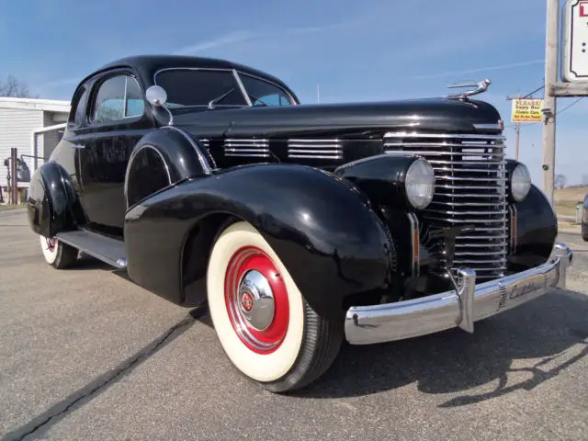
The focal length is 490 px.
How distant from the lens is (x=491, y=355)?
2895mm

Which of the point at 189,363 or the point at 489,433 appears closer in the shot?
the point at 489,433

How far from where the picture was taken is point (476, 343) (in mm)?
3088

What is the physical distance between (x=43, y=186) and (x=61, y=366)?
9.17ft

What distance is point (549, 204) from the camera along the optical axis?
343 centimetres

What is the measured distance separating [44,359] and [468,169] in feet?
8.69

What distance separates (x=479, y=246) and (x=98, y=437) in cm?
208

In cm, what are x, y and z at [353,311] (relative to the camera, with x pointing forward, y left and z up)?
(201, -25, -38)

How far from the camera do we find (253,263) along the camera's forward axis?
260cm

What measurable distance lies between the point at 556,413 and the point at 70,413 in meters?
2.20

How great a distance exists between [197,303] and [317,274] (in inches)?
45.9

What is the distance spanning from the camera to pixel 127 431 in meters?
2.07

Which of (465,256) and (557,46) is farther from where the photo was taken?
(557,46)

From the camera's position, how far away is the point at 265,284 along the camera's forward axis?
2.49 metres

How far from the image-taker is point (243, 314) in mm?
2631

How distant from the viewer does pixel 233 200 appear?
96.0 inches

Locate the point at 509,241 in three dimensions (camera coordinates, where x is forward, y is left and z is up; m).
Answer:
(3.09, -1.37, -0.13)

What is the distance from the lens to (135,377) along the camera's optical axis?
2592 mm

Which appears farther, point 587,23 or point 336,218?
point 587,23

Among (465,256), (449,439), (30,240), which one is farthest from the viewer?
(30,240)

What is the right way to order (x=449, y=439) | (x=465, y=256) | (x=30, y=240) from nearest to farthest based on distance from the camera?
1. (x=449, y=439)
2. (x=465, y=256)
3. (x=30, y=240)

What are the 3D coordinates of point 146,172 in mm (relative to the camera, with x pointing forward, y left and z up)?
(3330, 1012, 331)

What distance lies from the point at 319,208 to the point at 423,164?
602mm
